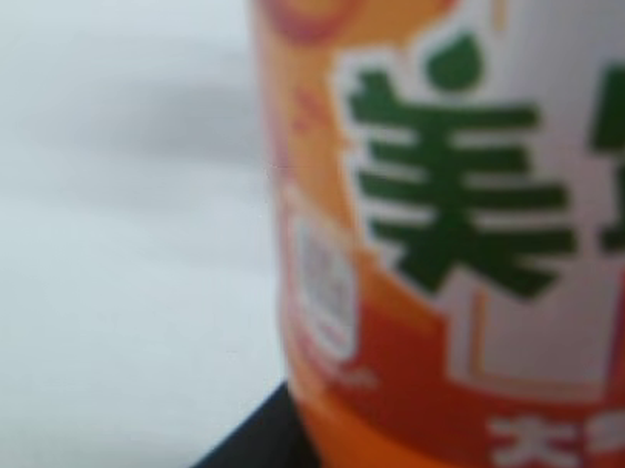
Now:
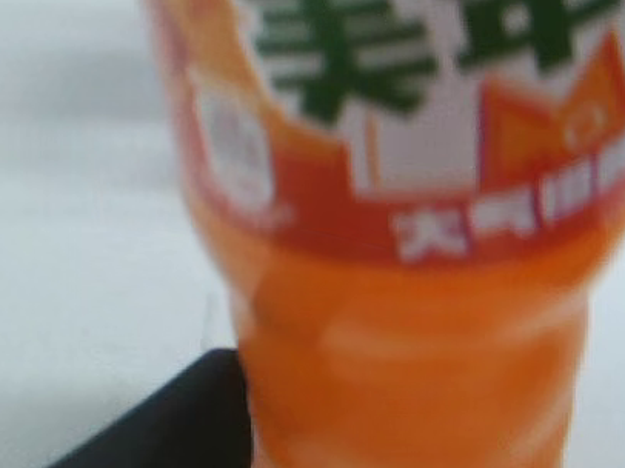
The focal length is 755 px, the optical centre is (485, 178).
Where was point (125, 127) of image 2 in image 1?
[202, 148]
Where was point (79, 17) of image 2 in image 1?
[165, 34]
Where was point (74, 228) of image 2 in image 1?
[145, 253]
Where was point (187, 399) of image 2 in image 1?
on the gripper
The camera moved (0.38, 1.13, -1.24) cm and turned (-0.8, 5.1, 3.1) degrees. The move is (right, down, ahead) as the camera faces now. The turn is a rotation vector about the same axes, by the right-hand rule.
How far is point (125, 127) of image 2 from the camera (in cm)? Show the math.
Match in image 1: (202, 148)
Lens distortion: small
With the camera's turn undone = (202, 148) rotated by (0.8, -5.1, -3.1) degrees = (121, 154)
Shift in y = 154 − 127 = 27 px
Pixels from centre = 154 − 178 = -24 px
Depth = (focal length × move down − pixels from centre × move ahead) / shift = (755 × 1.13 − (-24) × (-1.24)) / 27 = (853.15 − 29.76) / 27 = 823.39 / 27 = 30.5 cm
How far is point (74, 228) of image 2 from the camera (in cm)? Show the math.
Match in image 1: (145, 253)
Lens distortion: small
With the camera's turn undone = (145, 253) rotated by (0.8, -5.1, -3.1) degrees = (66, 266)
Shift in y = 266 − 228 = 38 px
Pixels from centre = 266 − 178 = 88 px
Depth = (focal length × move down − pixels from centre × move ahead) / shift = (755 × 1.13 − 88 × (-1.24)) / 38 = (853.15 − (-109.12)) / 38 = 962.27 / 38 = 25.3 cm
